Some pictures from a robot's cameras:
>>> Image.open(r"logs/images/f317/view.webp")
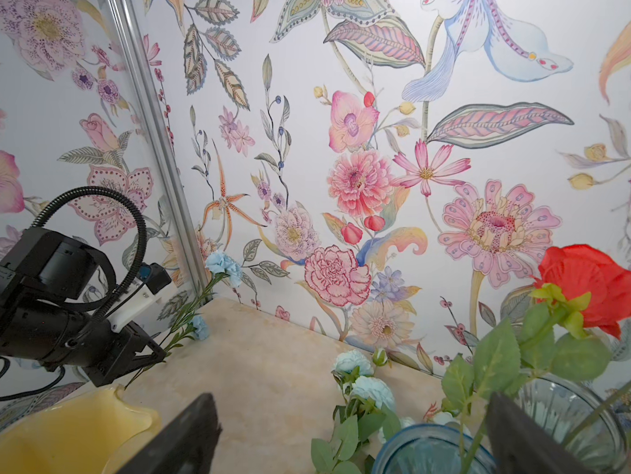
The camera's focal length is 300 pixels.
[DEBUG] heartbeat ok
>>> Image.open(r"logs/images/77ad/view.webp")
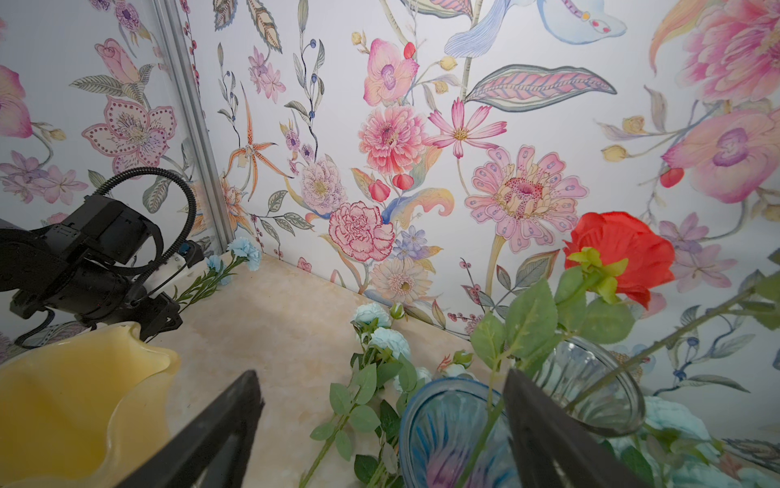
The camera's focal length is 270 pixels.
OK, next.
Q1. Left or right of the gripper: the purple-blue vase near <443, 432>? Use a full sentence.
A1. To grasp the purple-blue vase near <443, 432>, the jaws have to slide right.

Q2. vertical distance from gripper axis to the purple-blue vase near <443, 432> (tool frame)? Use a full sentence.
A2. To bring the jaws onto the purple-blue vase near <443, 432> vertically in the wrist view, the gripper should travel 139 mm down.

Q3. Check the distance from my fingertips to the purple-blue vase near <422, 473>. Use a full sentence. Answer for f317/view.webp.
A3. Measured from the fingertips, the purple-blue vase near <422, 473> is 189 mm away.

